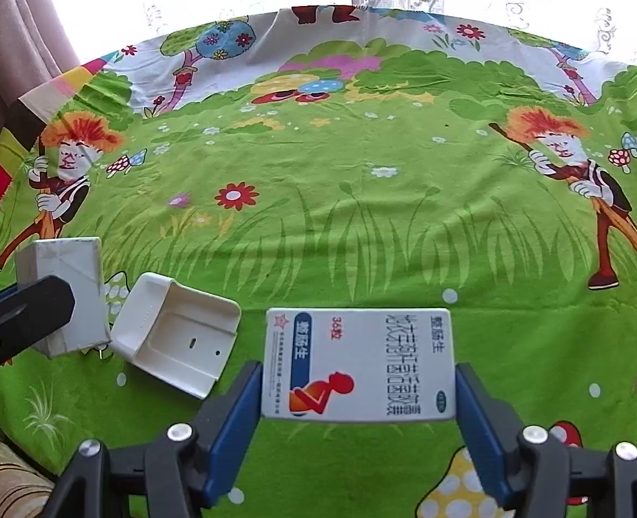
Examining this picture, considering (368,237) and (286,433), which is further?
(368,237)

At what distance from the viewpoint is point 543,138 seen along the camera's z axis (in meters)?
0.290

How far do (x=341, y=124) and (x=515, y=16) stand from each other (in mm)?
421

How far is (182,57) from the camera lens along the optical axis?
0.446 meters

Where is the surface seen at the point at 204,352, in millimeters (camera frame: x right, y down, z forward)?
(-74, 58, 202)

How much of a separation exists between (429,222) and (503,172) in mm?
101

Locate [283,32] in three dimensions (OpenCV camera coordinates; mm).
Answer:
(-65, -352, 438)

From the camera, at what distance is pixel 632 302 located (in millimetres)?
174

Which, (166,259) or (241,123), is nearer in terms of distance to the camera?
(166,259)

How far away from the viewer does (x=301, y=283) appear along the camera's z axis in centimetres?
22.2

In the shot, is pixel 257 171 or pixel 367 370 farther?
pixel 257 171

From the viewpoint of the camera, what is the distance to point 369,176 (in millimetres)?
273

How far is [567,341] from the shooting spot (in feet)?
0.557

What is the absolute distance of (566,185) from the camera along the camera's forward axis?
24.9cm

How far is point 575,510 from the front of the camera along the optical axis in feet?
0.359

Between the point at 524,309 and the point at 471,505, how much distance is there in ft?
0.420

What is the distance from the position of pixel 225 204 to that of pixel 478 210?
8.12 inches

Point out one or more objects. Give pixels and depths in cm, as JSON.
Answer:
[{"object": "tablecloth", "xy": [409, 211], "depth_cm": 24.7}, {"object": "medicine box", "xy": [360, 364], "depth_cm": 10.7}]
